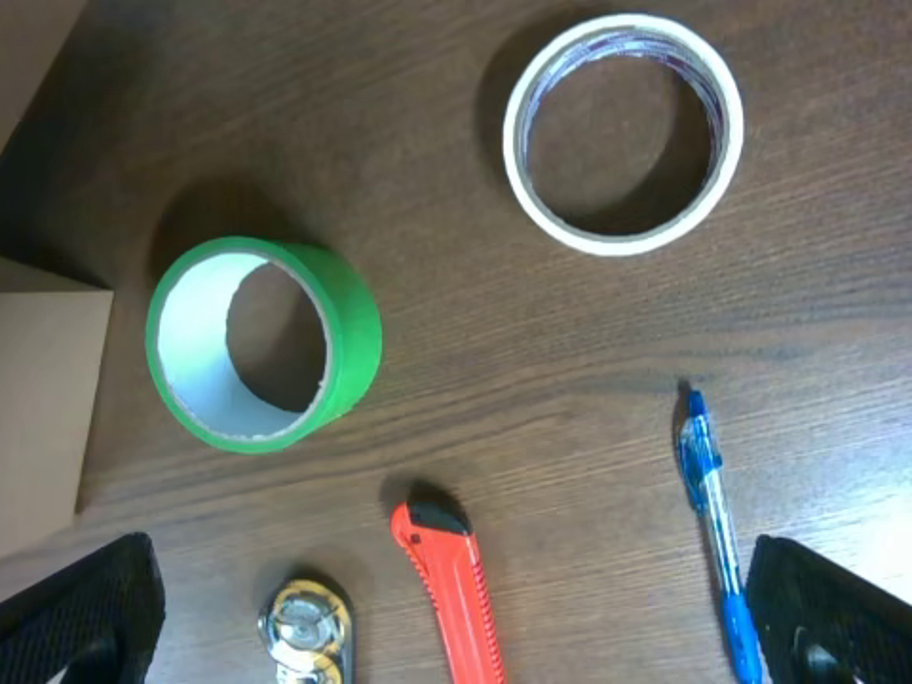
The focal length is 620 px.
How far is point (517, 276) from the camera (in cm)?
27.5
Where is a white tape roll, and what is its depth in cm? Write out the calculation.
Location: (645, 37)
Opposite edges: (535, 221), (709, 47)
Size in the image = √((709 - 535)² + (221 - 47)²) = 246 px
Physical size ≈ 9.0 cm
Depth = focal length · physical size / size in the image = 620 · 9.0 / 246 = 22.7 cm
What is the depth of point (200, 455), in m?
0.32
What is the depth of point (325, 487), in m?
0.30
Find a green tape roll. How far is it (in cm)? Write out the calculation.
Location: (227, 417)
Opposite edges: (147, 345), (380, 345)
Size in the image = 380 - 147 = 233 px
Physical size ≈ 9.8 cm
Depth = focal length · physical size / size in the image = 620 · 9.8 / 233 = 26.1 cm
